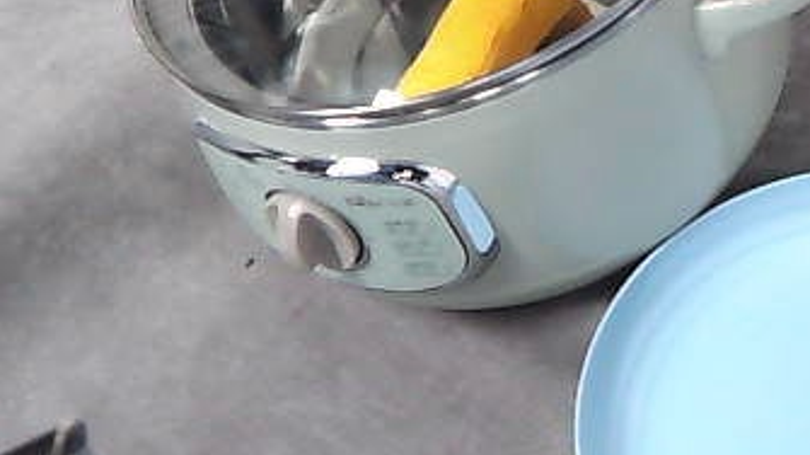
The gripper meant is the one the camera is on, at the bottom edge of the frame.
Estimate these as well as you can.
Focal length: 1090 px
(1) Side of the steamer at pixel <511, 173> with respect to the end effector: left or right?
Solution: To reach the steamer at pixel <511, 173>, the hand has to go right.
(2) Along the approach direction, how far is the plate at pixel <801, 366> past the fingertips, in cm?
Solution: Measured along the approach axis, the fingertips are short of the plate at pixel <801, 366> by 24cm.
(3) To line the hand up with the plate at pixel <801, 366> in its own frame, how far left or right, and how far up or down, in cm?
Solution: To center the plate at pixel <801, 366> on the tool axis, the gripper moves 12cm to the right and 11cm down.
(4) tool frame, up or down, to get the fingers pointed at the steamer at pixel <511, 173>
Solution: In the gripper's own frame, the vertical direction toward the steamer at pixel <511, 173> is down.
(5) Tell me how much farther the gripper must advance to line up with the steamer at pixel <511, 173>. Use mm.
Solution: For the fingertips to be even with the steamer at pixel <511, 173>, the arm must advance 231mm.
